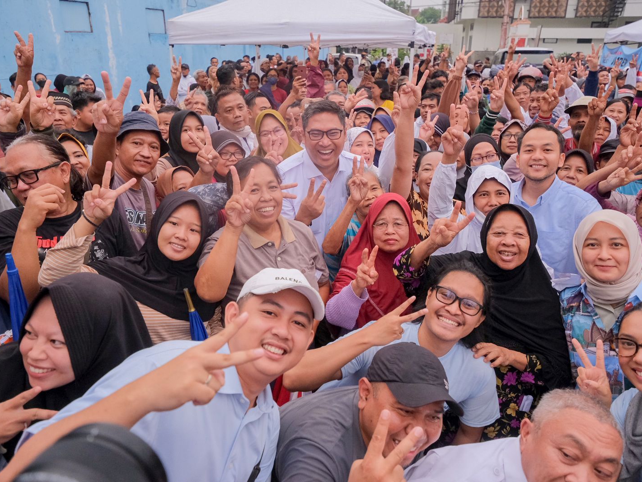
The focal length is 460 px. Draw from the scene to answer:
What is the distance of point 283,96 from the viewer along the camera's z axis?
9109 millimetres

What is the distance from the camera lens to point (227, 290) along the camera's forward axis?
7.70ft

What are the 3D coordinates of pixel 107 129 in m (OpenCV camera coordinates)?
(-1.33, -0.70, 2.86)

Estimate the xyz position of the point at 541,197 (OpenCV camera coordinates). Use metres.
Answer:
(1.54, -0.31, 3.21)

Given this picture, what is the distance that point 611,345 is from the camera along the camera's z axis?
220cm

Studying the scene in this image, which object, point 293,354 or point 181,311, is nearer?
point 293,354

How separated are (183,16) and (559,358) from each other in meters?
7.77

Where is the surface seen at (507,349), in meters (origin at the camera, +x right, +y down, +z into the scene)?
(0.94, 0.55, 2.33)

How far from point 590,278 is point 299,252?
61.1 inches

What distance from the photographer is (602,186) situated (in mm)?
3571

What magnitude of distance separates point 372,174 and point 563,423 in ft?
6.73

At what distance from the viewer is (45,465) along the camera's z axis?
2.05ft

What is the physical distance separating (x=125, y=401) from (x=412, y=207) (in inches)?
105

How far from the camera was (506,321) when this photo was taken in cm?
248

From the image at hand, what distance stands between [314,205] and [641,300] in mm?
1861

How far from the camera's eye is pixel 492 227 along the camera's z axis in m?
2.53

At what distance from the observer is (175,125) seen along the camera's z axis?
12.6 ft

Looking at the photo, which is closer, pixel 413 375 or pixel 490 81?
pixel 413 375

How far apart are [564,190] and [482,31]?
4275 centimetres

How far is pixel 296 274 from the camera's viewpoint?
164 centimetres

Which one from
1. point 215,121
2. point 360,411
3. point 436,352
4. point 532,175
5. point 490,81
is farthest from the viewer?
point 490,81

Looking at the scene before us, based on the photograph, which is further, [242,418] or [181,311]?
[181,311]

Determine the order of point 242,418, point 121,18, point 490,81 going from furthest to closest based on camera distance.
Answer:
point 121,18
point 490,81
point 242,418
